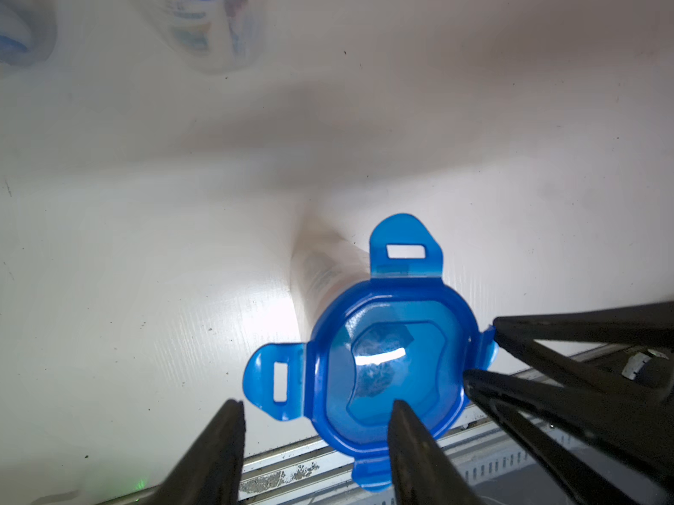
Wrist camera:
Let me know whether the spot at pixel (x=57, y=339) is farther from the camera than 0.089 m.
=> Yes
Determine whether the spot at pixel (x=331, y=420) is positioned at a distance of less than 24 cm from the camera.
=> Yes
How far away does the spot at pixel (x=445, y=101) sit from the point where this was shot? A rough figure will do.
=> 26 cm
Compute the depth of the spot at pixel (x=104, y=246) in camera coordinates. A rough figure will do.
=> 21 cm
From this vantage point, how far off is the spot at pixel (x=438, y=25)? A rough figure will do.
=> 24 cm
